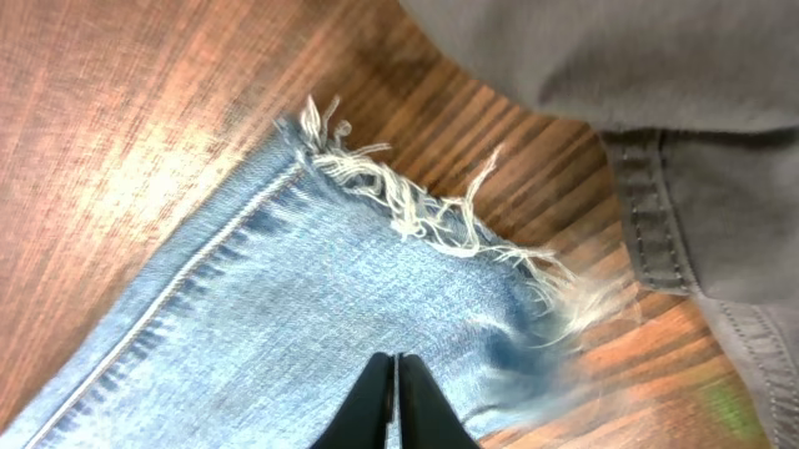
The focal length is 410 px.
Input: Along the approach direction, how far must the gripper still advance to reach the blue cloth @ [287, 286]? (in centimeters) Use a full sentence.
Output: Along where the gripper points, the separation between its tips and the blue cloth is 3.8 cm.
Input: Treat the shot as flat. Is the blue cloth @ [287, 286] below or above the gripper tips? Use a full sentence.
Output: In the shot, the blue cloth @ [287, 286] is above the gripper tips.
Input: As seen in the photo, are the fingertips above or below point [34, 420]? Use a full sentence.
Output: In the photo, the fingertips are above point [34, 420].
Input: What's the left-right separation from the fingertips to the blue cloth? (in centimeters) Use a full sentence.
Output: To be in line with the blue cloth, the fingertips should slide 3.5 cm left.
